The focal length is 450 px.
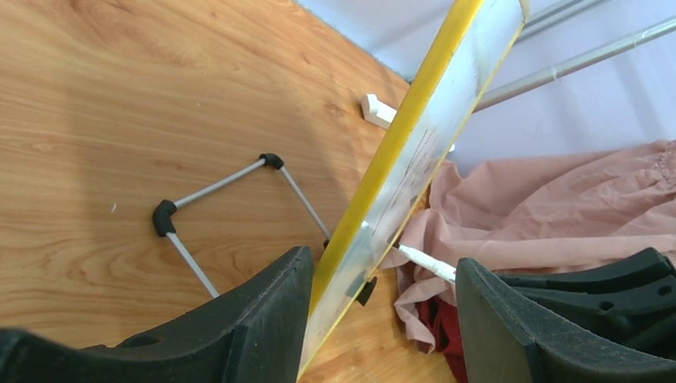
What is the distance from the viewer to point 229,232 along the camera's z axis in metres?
0.349

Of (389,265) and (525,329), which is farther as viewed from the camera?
(389,265)

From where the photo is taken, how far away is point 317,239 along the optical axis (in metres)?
0.443

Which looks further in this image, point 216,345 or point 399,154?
point 399,154

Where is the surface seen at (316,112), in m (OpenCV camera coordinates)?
(-0.024, -0.092, 0.539)

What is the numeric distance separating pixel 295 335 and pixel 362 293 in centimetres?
31.7

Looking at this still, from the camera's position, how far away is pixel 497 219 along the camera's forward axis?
2.463ft

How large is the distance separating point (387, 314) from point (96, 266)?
32.4 centimetres

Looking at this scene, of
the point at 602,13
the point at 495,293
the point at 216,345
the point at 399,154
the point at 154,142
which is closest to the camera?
the point at 216,345

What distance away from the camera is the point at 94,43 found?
310mm

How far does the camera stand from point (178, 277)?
29.7 cm

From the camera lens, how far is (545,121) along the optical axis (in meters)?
0.835

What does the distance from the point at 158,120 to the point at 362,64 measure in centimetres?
45.7

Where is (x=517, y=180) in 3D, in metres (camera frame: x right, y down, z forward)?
(0.327, -0.020, 0.794)

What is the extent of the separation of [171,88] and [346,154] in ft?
0.826

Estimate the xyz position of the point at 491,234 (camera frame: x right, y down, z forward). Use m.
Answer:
(0.202, 0.057, 0.575)

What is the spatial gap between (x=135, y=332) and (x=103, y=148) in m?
0.112

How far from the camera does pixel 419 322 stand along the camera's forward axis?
511 mm

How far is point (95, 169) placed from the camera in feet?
0.914

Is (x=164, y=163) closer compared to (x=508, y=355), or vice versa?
(x=508, y=355)

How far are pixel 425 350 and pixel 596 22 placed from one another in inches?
26.69

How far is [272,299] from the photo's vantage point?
3.96 inches

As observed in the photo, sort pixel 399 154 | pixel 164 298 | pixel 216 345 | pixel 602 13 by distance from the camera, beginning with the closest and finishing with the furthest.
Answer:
1. pixel 216 345
2. pixel 399 154
3. pixel 164 298
4. pixel 602 13
